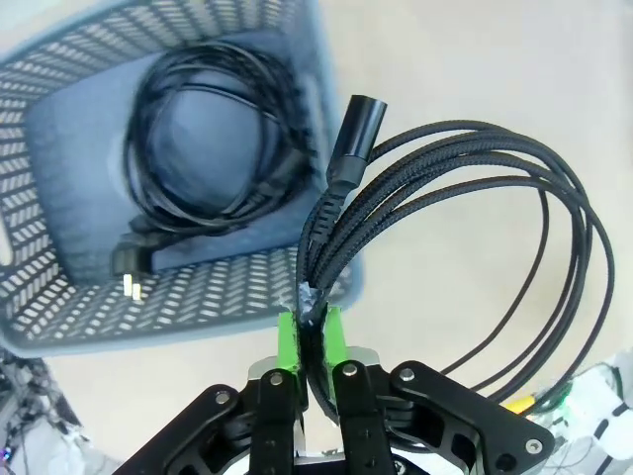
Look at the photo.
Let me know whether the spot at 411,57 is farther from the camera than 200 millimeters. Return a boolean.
True
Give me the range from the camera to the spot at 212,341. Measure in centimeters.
Approximately 37.2 centimeters.
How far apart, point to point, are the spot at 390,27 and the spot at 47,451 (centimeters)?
Approximately 195.7 centimeters.
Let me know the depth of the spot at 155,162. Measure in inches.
Approximately 11.8 inches.
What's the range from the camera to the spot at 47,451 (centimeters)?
Approximately 111.7 centimeters.
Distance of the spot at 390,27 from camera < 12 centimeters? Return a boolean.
False
